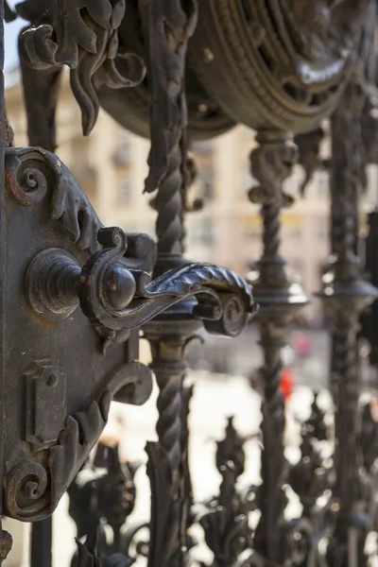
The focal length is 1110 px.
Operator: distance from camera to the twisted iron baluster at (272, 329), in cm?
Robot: 104.8cm.
